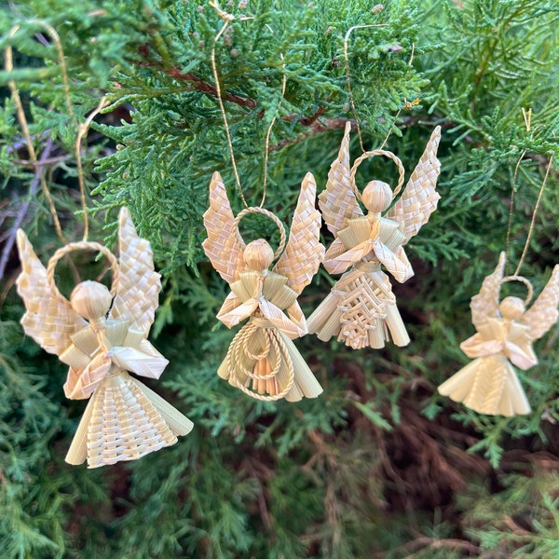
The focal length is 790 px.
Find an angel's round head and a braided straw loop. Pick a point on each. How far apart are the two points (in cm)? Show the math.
Angel's round head: pixel (90, 300), depth ≈ 26.7 cm
Braided straw loop: pixel (82, 248), depth ≈ 28.2 cm
Gap across the image ≈ 1.9 cm
Depth gap = 28.2 − 26.7 = 1.5 cm
Distance = √(gap across the image² + depth gap²) = √(1.9² + 1.5²) = 2.4 cm
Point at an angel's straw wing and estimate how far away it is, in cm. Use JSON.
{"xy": [135, 278], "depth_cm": 27.6}
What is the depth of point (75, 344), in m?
0.274
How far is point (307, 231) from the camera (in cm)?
29.1
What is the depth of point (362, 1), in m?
0.308
